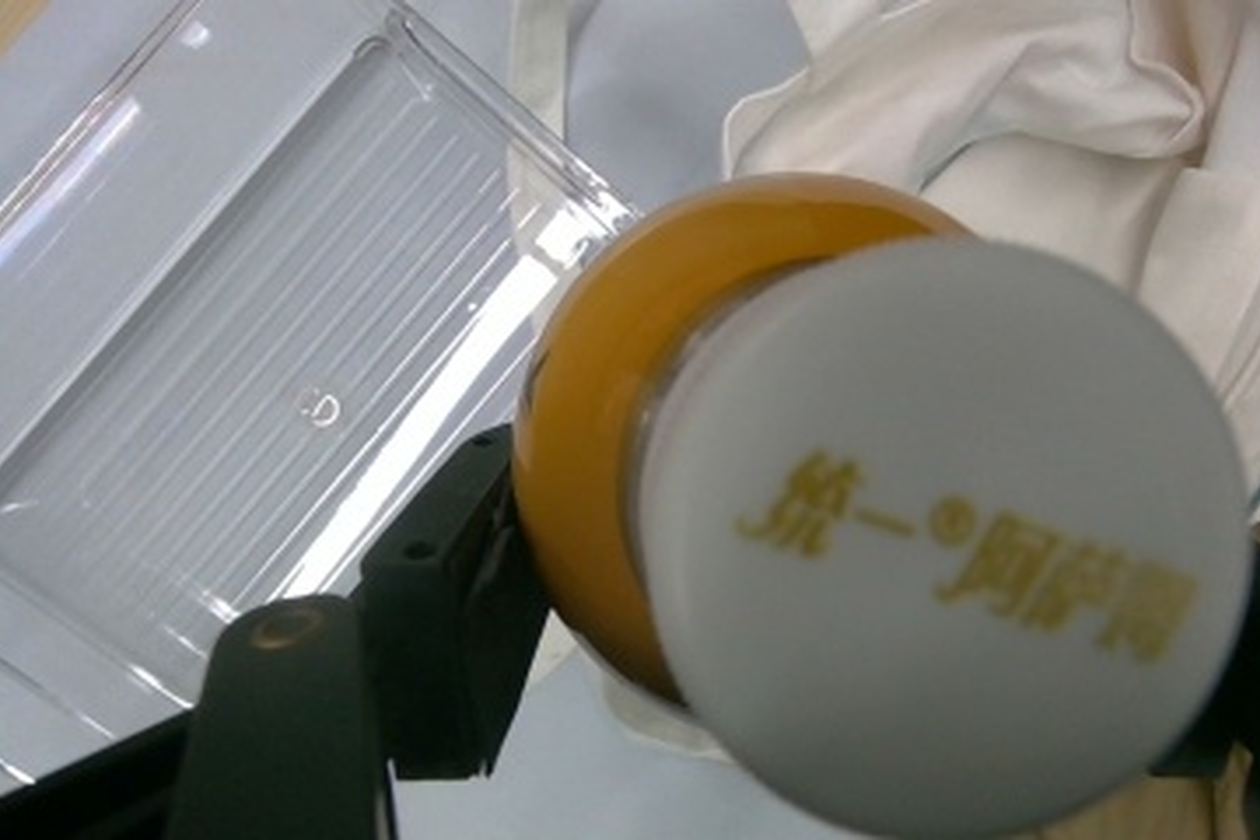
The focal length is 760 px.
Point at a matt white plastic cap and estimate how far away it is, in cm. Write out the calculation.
Location: (939, 502)
Opposite edges: (661, 624), (1234, 452)
Size in the image = √((1234 − 661)² + (624 − 452)²) = 598 px
Physical size ≈ 4.0 cm
Distance from the camera = focal length × physical size / size in the image = 760 × 4.0 / 598 = 5.1 cm
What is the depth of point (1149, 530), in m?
0.050
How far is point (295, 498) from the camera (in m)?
0.301
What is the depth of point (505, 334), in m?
0.303
